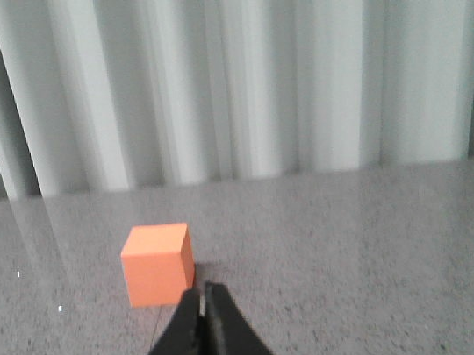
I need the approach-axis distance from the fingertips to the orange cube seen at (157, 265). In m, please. 0.272 m
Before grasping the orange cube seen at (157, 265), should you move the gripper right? no
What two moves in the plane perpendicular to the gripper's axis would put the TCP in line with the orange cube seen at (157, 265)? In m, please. 0.044 m left, then 0.135 m down
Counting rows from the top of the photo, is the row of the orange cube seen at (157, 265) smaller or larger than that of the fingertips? smaller
